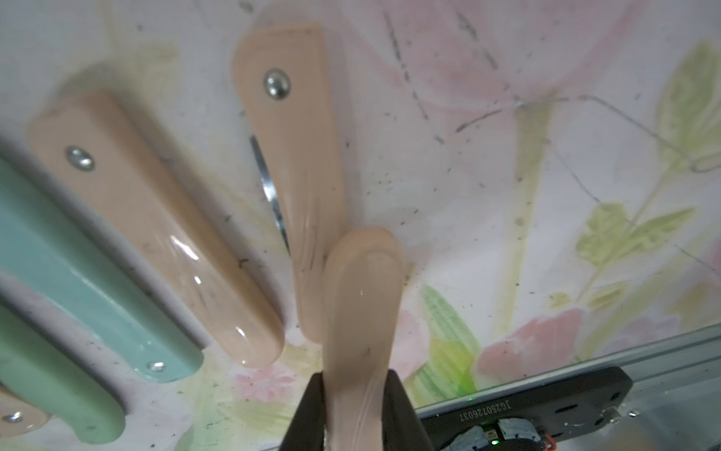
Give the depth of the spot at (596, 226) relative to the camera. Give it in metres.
0.121 m
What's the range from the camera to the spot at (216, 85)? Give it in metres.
0.068 m
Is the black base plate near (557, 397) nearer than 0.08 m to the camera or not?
nope
